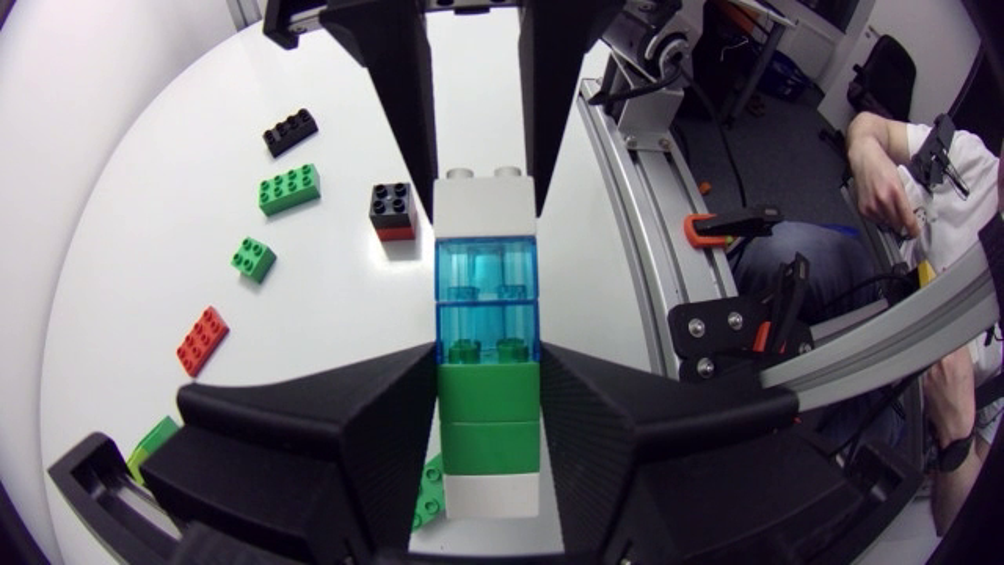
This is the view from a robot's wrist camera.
Question: What would a ruler say the translucent blue brick at (487, 267) is, lengthwise?
A. 4.6 cm
B. 3.0 cm
Answer: B

Question: Please work out how wide the translucent blue brick at (487, 267) is.
A. 2.9 cm
B. 1.9 cm
C. 4.6 cm
Answer: B

